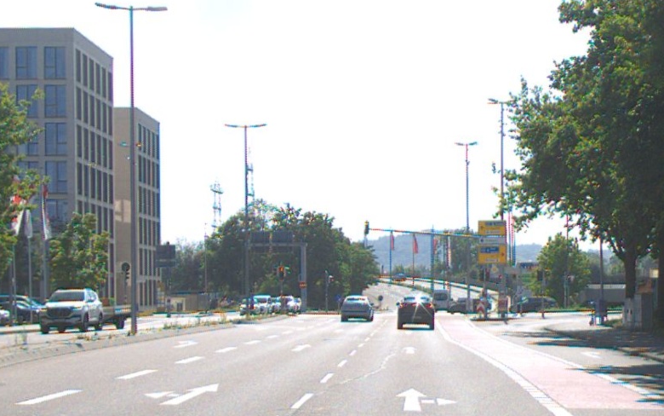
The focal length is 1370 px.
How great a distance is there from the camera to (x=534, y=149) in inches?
2326

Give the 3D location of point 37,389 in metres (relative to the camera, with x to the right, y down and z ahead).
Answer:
(-4.66, 2.74, 22.33)

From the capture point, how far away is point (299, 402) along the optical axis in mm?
19921

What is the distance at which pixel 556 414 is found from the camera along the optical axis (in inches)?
724

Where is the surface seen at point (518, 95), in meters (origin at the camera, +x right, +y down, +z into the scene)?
(9.58, -5.49, 70.31)

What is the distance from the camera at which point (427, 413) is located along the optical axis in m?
18.5

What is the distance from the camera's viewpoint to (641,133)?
120ft

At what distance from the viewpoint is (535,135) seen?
57.7 metres

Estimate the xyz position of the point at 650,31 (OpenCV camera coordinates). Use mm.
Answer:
(6562, -3478, 28079)

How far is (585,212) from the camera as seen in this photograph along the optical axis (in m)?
63.0

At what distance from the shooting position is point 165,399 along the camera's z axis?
20220 mm

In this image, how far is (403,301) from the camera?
6792cm
